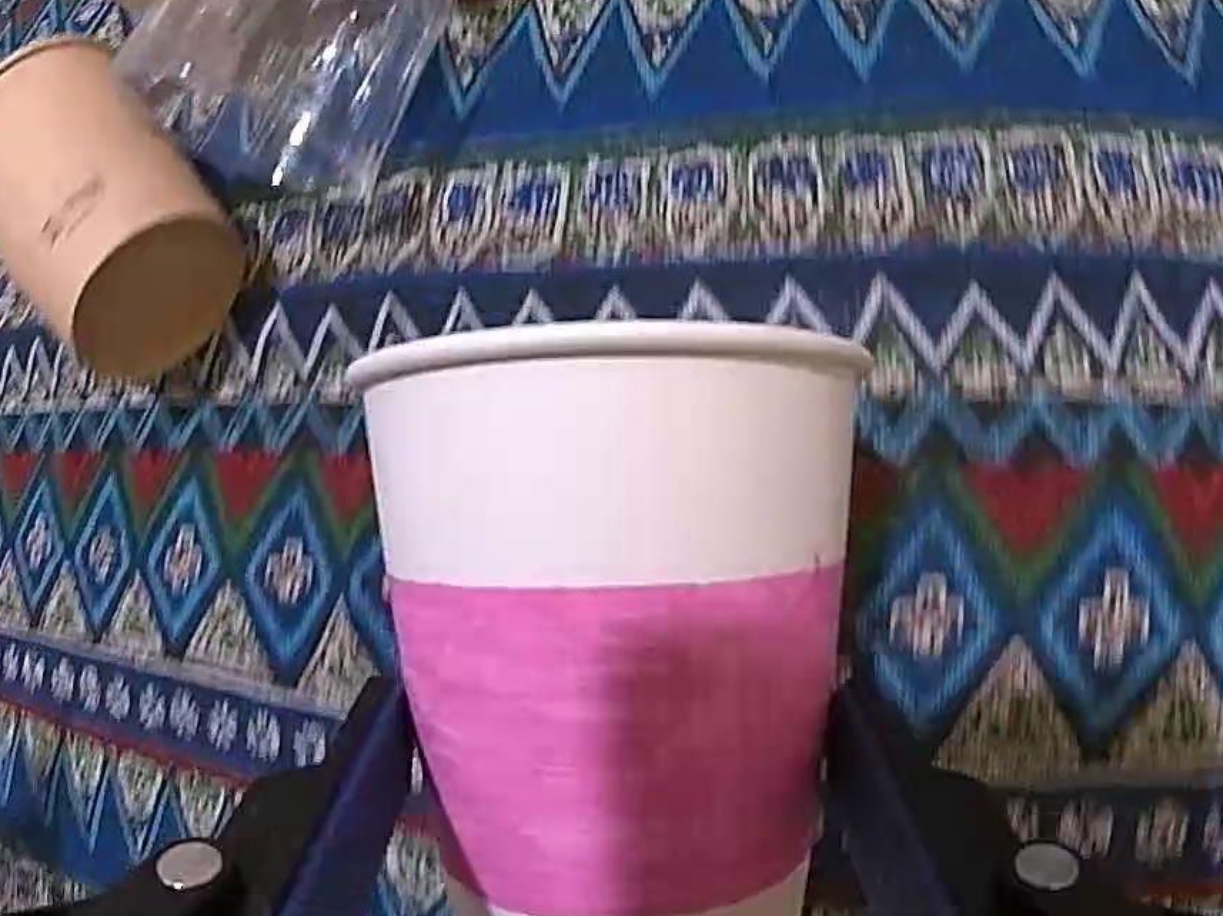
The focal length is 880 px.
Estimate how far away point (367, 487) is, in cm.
19.7
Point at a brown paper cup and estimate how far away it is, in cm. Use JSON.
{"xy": [63, 177], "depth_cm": 17.3}
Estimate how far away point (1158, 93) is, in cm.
15.0
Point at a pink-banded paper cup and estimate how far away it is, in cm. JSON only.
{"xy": [610, 511], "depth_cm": 9.4}
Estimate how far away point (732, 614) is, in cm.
9.8
